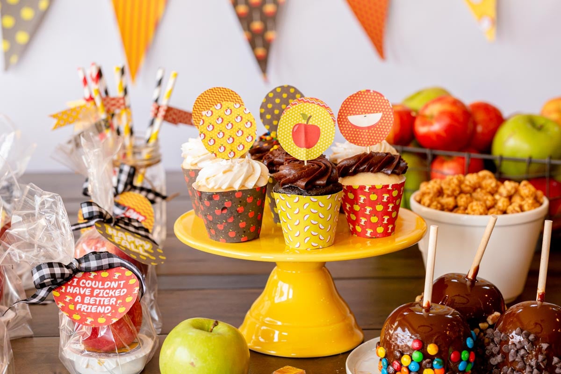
* **the cupcake seen at (308, 202) width (real):** 59mm
* **the yellow cake stand length estimate:** 230mm
* **object length the glass mason jar:** 138mm
